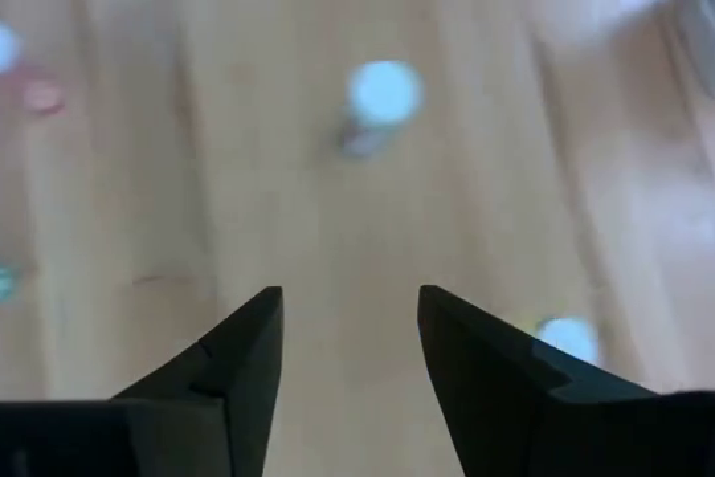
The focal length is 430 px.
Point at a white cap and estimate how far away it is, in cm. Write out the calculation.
Position in the image: (385, 85)
Edge pixels: (348, 93), (421, 93)
Span in the image = 421 − 348 = 73 px
Real span ≈ 3.0 cm
Distance from the camera = focal length × real span ÷ span in the image = 430 × 3.0 ÷ 73 = 17.7 cm
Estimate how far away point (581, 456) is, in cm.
5.4
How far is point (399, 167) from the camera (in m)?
0.23
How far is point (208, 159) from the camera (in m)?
0.23
